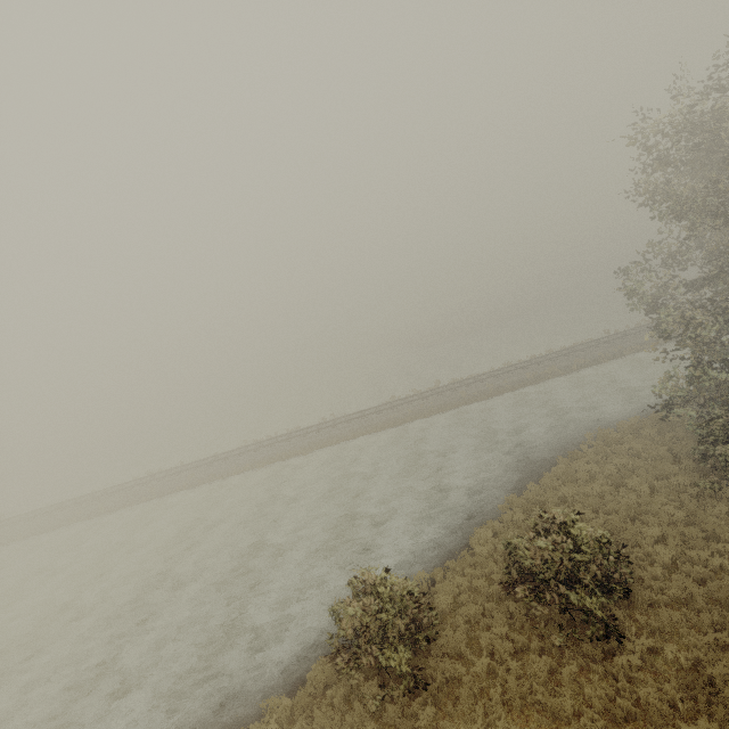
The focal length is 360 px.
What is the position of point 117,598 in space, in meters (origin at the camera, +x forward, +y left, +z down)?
(18.53, 12.54, 11.90)

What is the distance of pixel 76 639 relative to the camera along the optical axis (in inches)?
645

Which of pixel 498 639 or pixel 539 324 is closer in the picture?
pixel 498 639

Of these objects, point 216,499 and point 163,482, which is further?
point 163,482

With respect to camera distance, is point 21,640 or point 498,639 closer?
point 498,639

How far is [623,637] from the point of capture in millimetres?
9125

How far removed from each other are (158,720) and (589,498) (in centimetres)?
1688

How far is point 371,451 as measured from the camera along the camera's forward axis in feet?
89.9

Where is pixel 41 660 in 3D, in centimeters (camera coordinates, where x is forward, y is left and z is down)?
(1576, 1396, 1278)

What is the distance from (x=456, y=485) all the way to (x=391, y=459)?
636 cm

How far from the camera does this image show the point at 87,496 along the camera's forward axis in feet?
108

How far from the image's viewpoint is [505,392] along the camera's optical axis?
31.1 metres

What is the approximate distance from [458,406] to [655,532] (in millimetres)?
18816

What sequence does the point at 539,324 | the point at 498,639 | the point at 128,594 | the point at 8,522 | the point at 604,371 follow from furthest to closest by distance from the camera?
1. the point at 539,324
2. the point at 8,522
3. the point at 604,371
4. the point at 128,594
5. the point at 498,639

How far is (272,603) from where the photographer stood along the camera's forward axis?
15070 millimetres

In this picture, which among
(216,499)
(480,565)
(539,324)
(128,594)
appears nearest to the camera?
(480,565)

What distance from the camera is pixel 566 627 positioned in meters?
10.4
